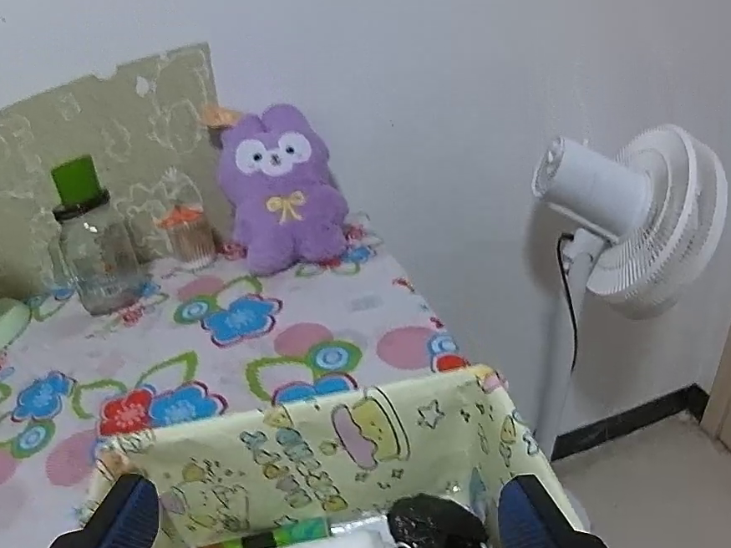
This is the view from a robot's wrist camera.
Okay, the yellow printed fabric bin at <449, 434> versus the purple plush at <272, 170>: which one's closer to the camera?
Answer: the yellow printed fabric bin
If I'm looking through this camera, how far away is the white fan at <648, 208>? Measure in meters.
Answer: The camera is 0.563 m from the white fan at <648, 208>.
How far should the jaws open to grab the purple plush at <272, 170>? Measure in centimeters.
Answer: Looks like 11.9 cm.
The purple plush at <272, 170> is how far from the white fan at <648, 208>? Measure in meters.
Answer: Around 0.484 m.
